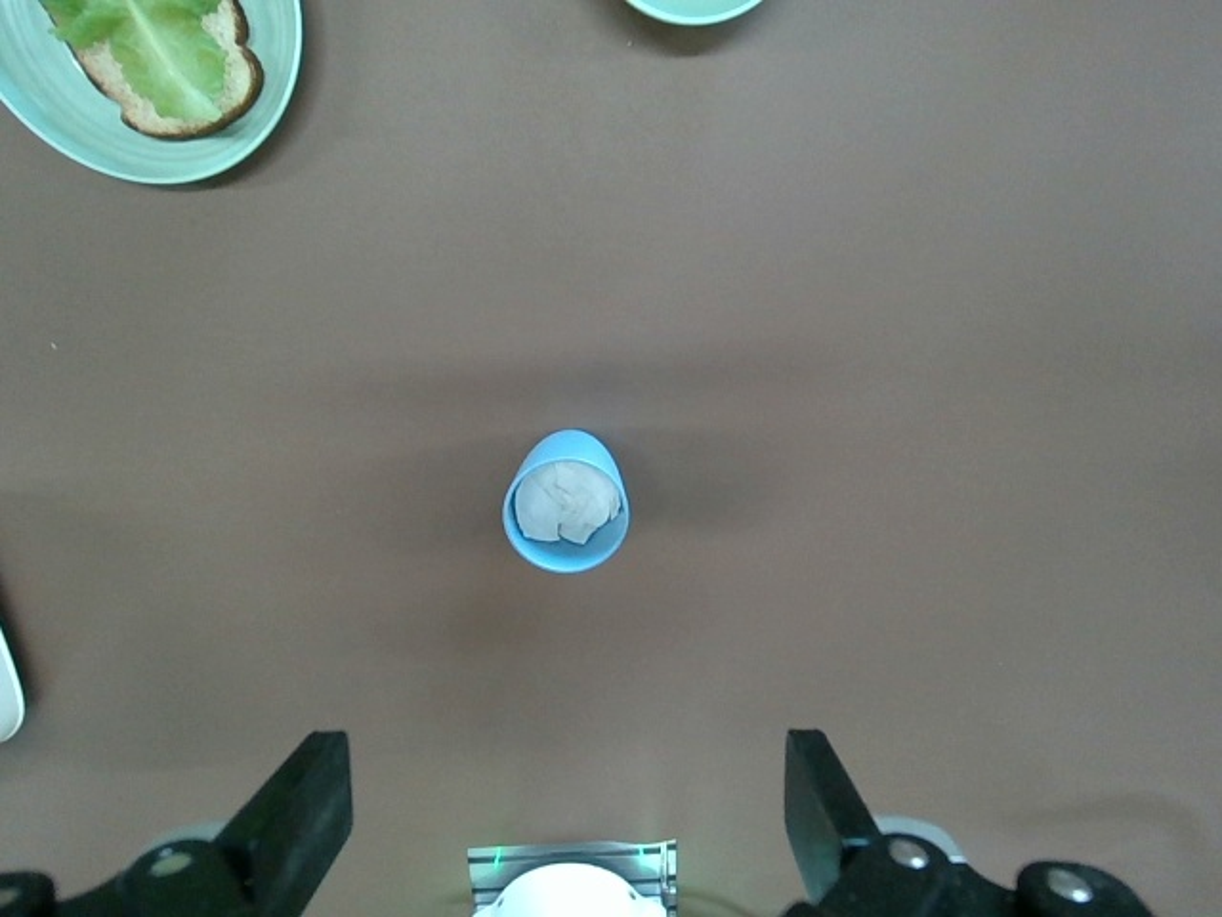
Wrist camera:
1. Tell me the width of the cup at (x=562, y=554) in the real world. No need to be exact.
0.08 m.
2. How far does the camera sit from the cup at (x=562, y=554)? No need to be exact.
0.49 m.
